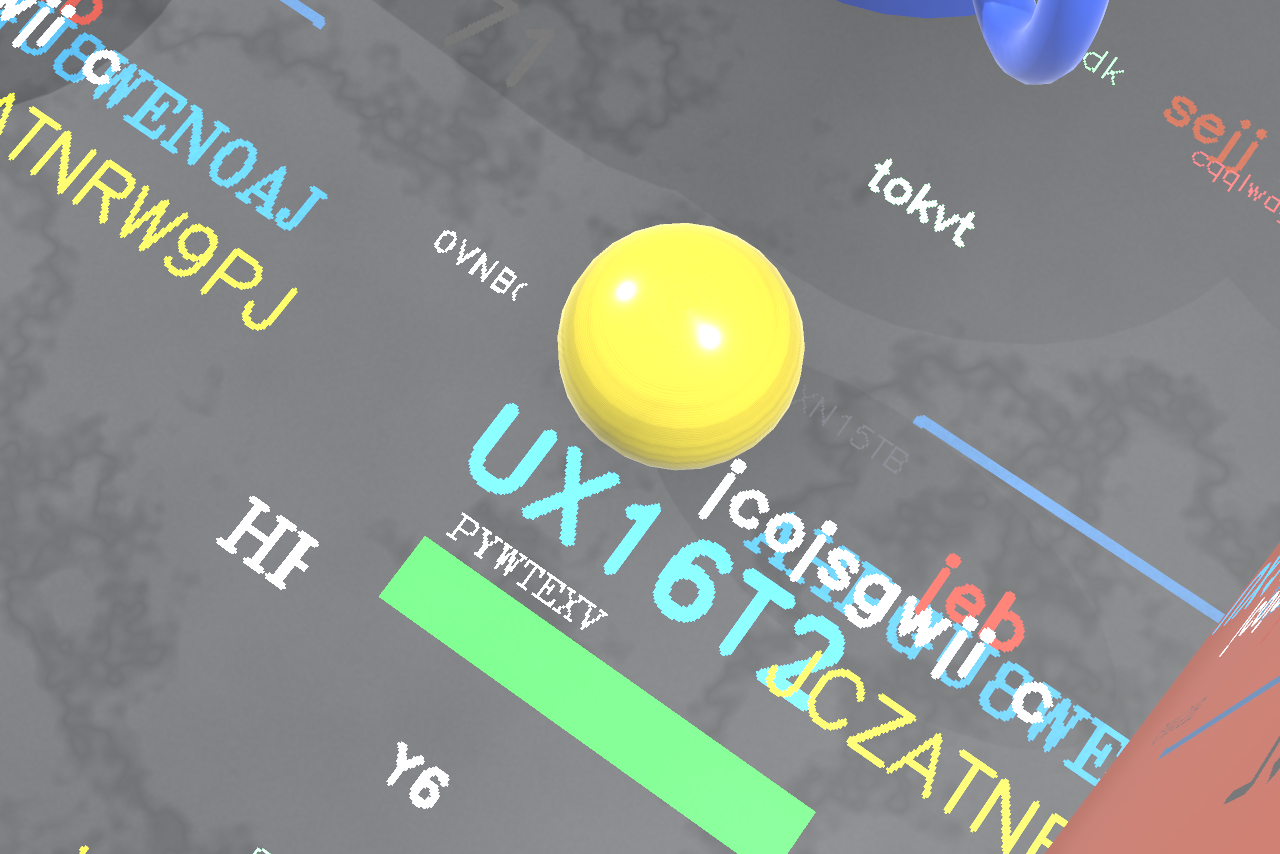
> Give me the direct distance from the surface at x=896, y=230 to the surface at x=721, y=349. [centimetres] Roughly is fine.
6
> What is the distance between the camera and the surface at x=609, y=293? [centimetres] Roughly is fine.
34
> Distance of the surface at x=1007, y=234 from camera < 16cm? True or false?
false
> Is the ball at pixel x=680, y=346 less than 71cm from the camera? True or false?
true
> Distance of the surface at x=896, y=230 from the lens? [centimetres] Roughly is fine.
38
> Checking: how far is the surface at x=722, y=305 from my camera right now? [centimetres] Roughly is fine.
33
